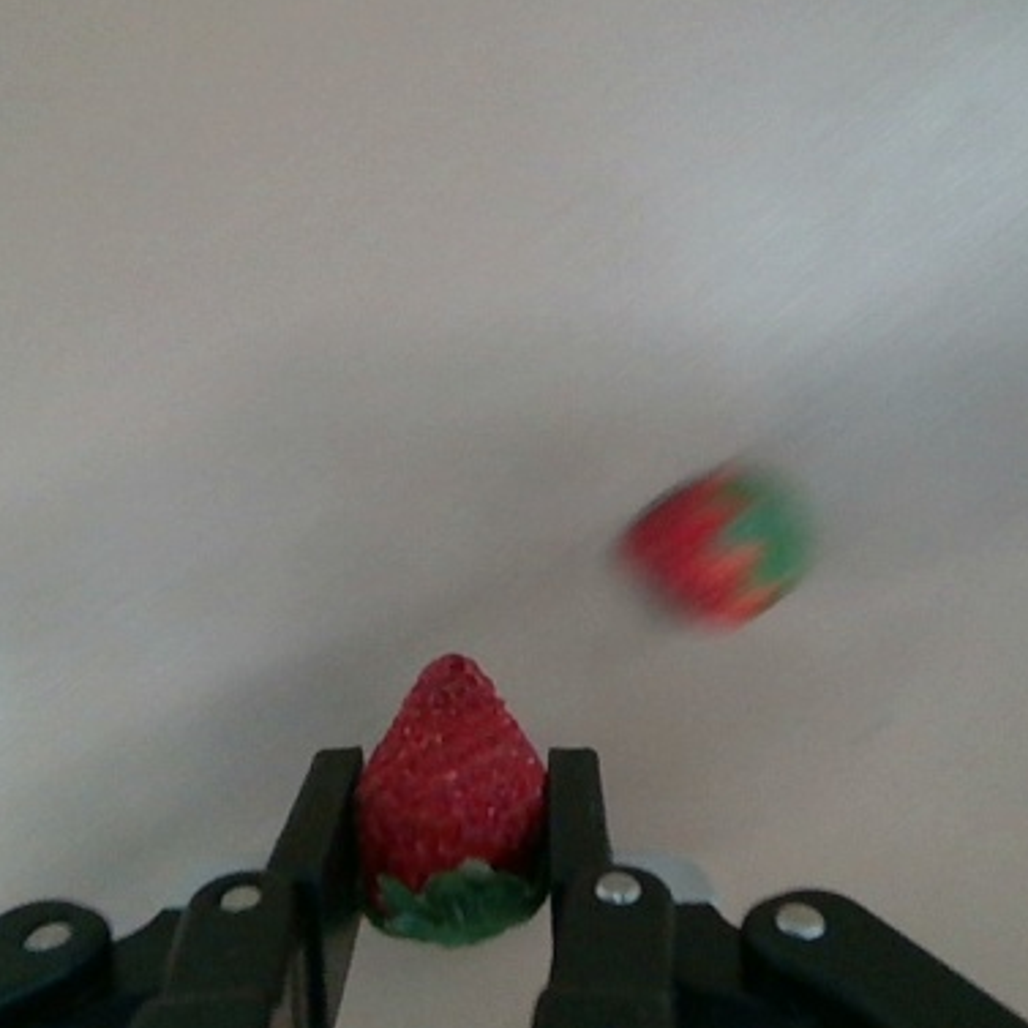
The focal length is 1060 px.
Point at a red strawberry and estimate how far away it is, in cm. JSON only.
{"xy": [448, 797], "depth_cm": 14.6}
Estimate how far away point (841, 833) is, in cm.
23.9
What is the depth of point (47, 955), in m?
0.10
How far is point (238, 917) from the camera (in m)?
0.11
